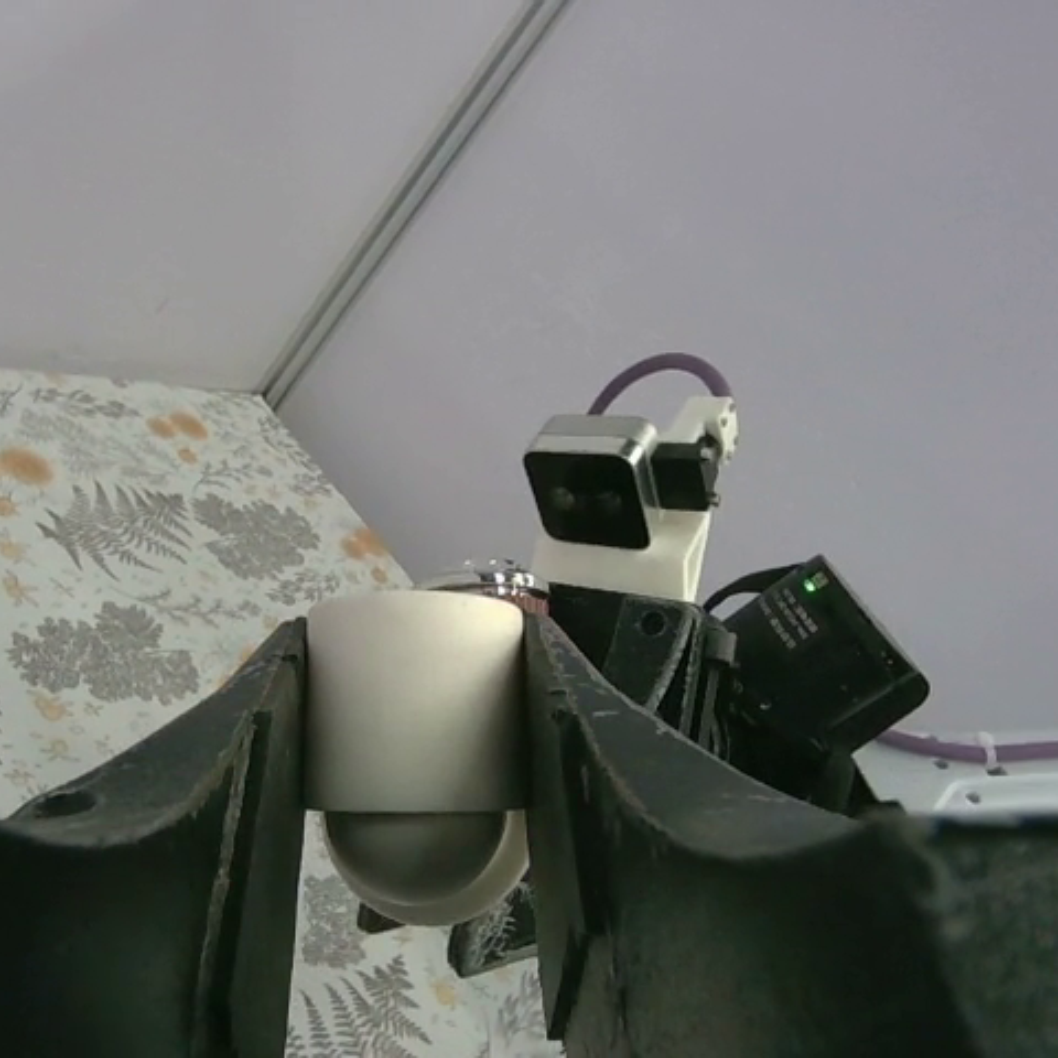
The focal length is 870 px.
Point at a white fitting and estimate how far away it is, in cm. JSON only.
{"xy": [411, 671], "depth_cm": 12.5}
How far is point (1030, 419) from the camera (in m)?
0.68
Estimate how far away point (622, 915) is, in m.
0.07
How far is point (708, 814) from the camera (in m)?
0.07
